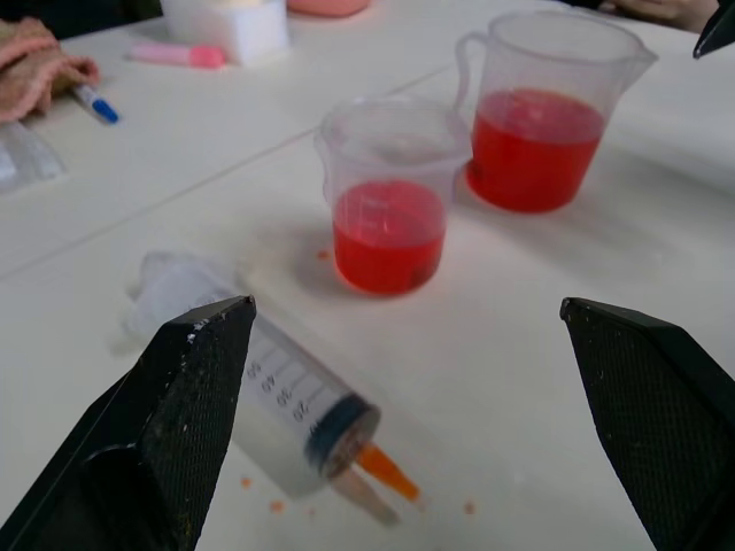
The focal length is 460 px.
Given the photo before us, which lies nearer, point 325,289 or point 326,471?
point 326,471

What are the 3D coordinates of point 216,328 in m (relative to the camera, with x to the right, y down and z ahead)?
(-0.027, 0.009, 0.080)

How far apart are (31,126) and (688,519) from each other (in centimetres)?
54.8

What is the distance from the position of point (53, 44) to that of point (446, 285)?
469 millimetres

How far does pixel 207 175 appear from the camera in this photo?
1.227 ft

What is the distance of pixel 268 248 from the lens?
304 millimetres

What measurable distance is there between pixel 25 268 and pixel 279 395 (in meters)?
0.226

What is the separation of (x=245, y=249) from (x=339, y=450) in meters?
0.164

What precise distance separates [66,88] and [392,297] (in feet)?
1.381

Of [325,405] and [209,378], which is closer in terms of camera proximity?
[209,378]

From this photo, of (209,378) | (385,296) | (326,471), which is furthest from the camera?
(385,296)

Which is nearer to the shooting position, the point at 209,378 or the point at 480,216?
the point at 209,378

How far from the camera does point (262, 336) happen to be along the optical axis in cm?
22.2

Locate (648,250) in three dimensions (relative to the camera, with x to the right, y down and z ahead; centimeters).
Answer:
(18.5, -1.8, 29.5)

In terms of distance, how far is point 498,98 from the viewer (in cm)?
29.6

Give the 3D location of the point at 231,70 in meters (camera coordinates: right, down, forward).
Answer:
(-0.161, -0.243, 0.520)

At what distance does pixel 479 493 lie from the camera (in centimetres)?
19.1

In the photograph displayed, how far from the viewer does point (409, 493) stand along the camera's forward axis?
0.194 meters

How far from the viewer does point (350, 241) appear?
25.8 cm

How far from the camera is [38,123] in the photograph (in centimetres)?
43.0

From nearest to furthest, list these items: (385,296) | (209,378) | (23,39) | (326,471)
(209,378) < (326,471) < (385,296) < (23,39)

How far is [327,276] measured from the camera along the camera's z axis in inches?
11.28

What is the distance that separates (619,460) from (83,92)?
540 mm
